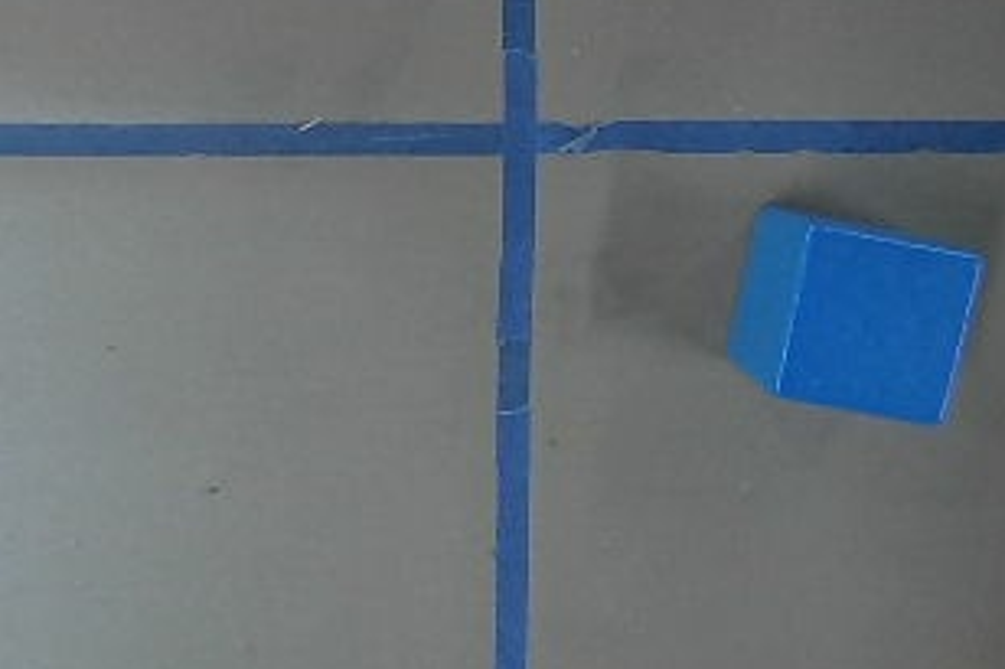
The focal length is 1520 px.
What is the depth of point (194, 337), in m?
0.47
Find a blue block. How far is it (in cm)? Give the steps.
Location: (856, 318)
Edge pixels: (740, 292), (966, 344)
Apparent size = sqrt((966 - 740)**2 + (344 - 292)**2) = 232 px
Actual size ~ 6.4 cm
Distance from the camera = focal length * actual size / apparent size = 1520 * 6.4 / 232 = 41.9 cm
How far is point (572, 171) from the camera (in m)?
0.46
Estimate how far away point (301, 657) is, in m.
0.48
